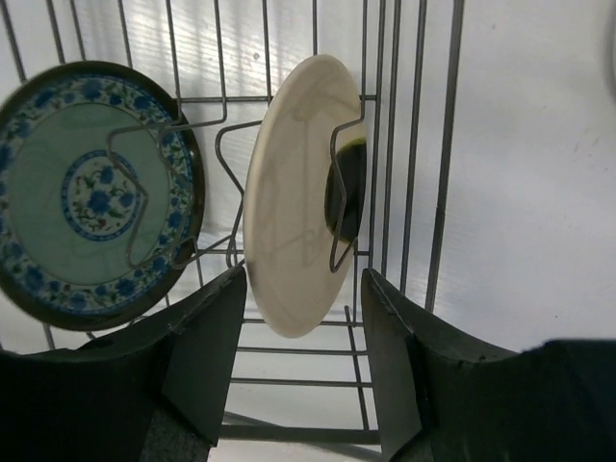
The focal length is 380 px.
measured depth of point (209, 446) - 10.0 cm
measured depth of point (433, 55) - 24.6 cm
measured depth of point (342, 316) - 32.0 cm
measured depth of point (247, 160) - 27.4 cm
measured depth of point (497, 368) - 4.1 cm
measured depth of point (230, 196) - 28.5 cm
